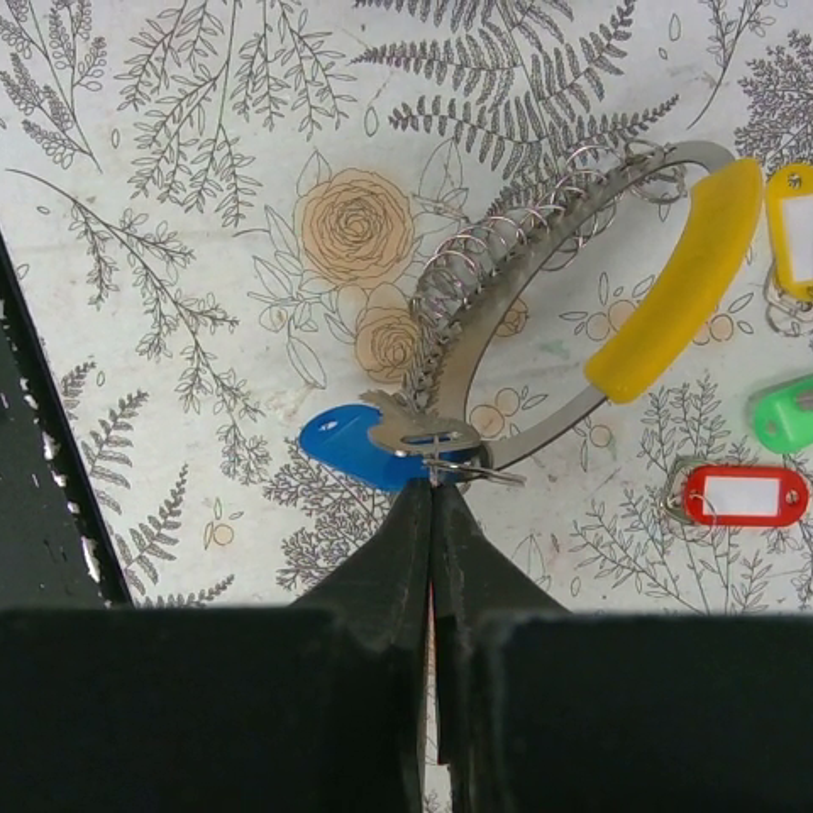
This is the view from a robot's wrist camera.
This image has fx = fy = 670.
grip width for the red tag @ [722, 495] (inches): 0.9
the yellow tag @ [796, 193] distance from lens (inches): 9.1
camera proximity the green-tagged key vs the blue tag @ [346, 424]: blue tag
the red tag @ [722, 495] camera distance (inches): 9.5
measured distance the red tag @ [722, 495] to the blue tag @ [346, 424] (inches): 5.8
